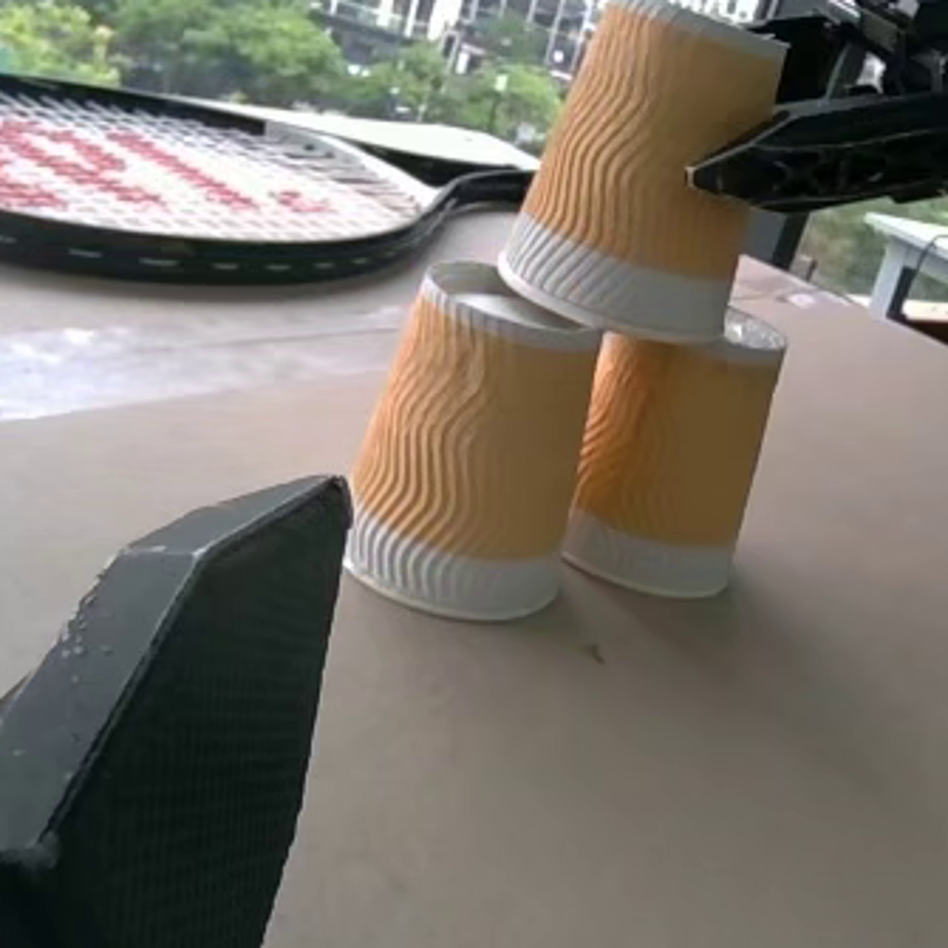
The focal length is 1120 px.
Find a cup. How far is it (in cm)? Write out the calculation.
Location: (471, 454)
Endpoints: (441, 615), (499, 274)
Span in the image = sqrt((499 - 441)**2 + (615 - 274)**2) = 346 px
Actual span ~ 10.2 cm
Distance from the camera = focal length * actual span / span in the image = 1120 * 10.2 / 346 = 33.0 cm
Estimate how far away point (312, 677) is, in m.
0.092
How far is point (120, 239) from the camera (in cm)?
44.2
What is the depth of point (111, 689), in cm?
6.4
